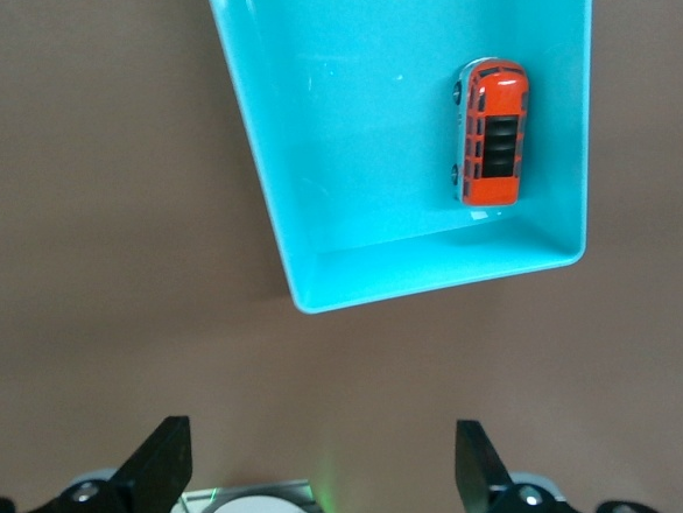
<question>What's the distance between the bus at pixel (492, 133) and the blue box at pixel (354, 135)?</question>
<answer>12.4 centimeters</answer>
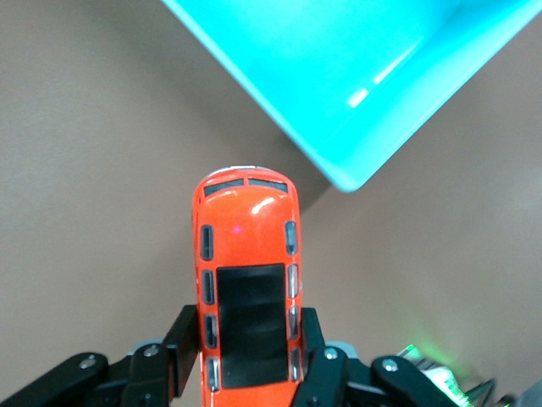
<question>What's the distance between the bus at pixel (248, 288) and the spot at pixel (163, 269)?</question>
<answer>23.6 centimeters</answer>
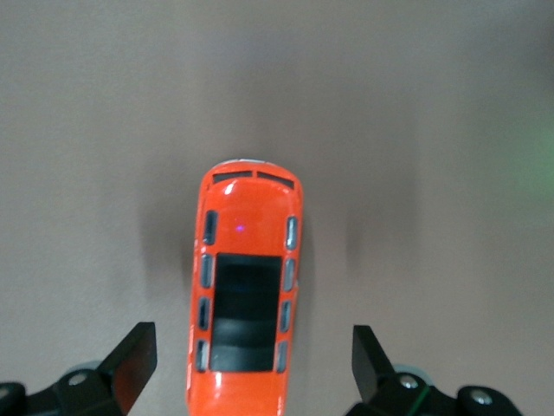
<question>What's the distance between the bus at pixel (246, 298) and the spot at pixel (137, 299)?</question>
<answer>6.6 centimeters</answer>
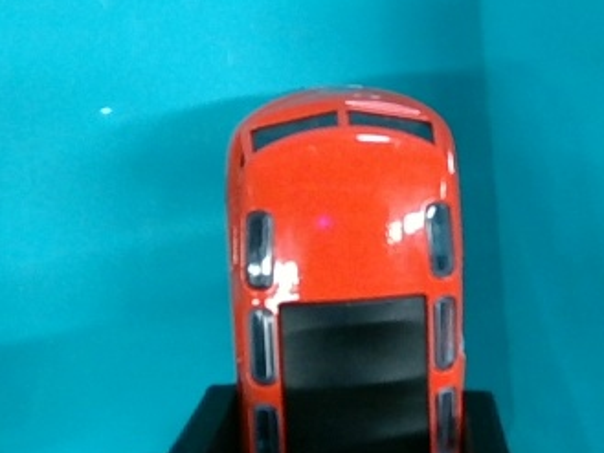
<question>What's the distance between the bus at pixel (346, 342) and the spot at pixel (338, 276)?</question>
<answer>1.3 centimeters</answer>
